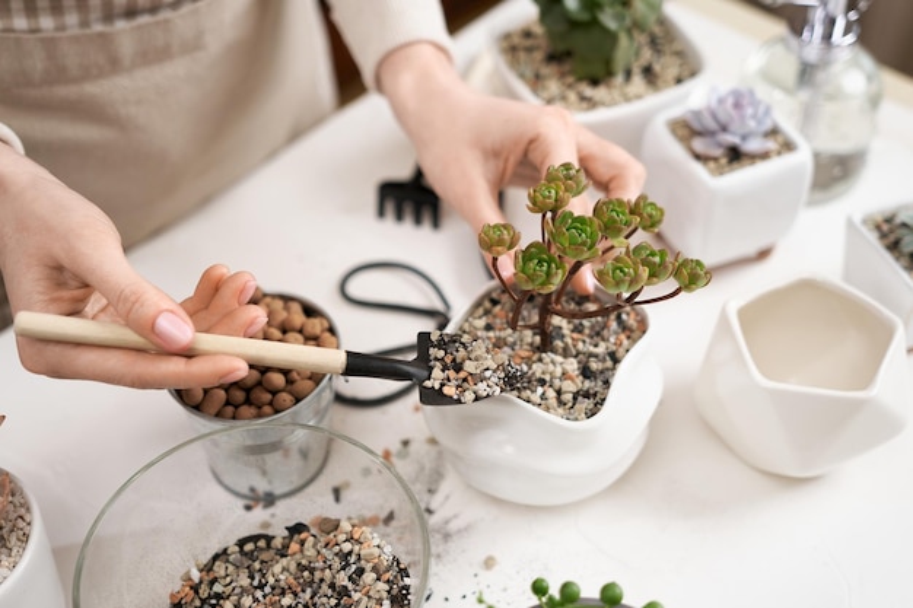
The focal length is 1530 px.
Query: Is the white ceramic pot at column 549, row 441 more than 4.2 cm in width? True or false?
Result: True.
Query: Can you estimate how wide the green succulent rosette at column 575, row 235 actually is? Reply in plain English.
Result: About 2.5 cm, judging by the image.
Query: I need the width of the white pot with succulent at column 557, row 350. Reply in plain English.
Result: About 9.7 cm.
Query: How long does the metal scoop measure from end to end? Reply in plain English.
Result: 20.4 cm.
